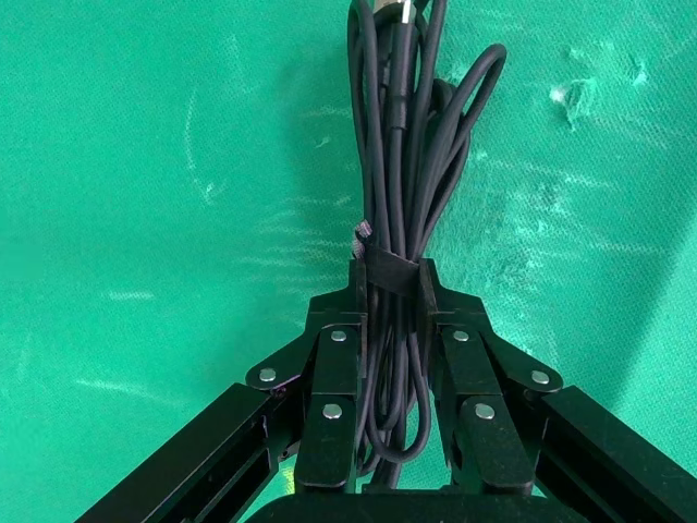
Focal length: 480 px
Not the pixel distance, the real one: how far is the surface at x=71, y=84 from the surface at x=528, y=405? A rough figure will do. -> 0.20 metres
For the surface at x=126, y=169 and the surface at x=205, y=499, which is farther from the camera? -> the surface at x=126, y=169
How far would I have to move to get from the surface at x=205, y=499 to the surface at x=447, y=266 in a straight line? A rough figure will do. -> 0.12 metres
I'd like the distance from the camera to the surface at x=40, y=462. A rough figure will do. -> 0.22 metres
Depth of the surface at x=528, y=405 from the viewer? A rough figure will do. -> 0.10 metres
